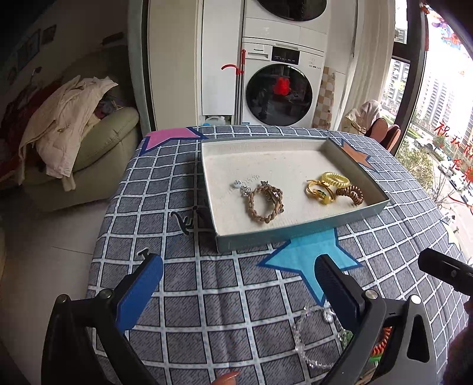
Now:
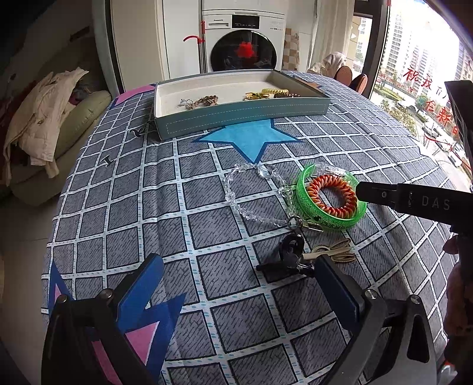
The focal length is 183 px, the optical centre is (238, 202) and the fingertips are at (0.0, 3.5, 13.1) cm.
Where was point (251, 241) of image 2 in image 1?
[311, 382]
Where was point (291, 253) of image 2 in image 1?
out of view
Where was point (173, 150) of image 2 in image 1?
[236, 275]
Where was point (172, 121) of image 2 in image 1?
[236, 238]
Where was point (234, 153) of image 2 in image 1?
[302, 289]
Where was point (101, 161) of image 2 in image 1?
[138, 255]
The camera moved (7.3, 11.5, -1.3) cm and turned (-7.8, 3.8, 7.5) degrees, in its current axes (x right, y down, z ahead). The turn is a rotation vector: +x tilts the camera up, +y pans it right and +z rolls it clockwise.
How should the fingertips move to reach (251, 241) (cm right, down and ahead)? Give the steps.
In image 1: (311, 382)
Lens distortion: too large to triangulate
Depth ≈ 13.8 cm
Right of the camera = (x - centre x) · depth / focal length = (251 - 238) · 13.8 / 183 = 1.0 cm
Down from the camera = (y - centre y) · depth / focal length = (241 - 202) · 13.8 / 183 = 2.9 cm
Offset = (right, down, depth) - fingertips = (1.0, 2.9, 13.8) - (0.0, 3.5, 13.1) = (1.0, -0.6, 0.7) cm
Between the fingers? maybe
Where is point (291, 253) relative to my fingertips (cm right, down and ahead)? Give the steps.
In image 1: out of view, so can't triangulate
Depth ≈ 11.7 cm
Right of the camera ≈ 3.6 cm
Down from the camera ≈ 3.4 cm
Offset = (right, down, depth) - fingertips = (3.6, 3.4, 11.7) - (0.0, 3.5, 13.1) = (3.6, -0.1, -1.4) cm
Between the fingers? maybe
